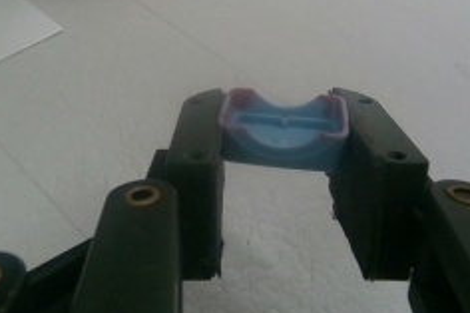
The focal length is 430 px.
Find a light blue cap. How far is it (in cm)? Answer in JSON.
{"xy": [281, 128], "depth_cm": 8.0}
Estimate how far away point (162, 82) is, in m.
0.181
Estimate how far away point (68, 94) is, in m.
0.169
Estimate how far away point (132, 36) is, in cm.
19.7
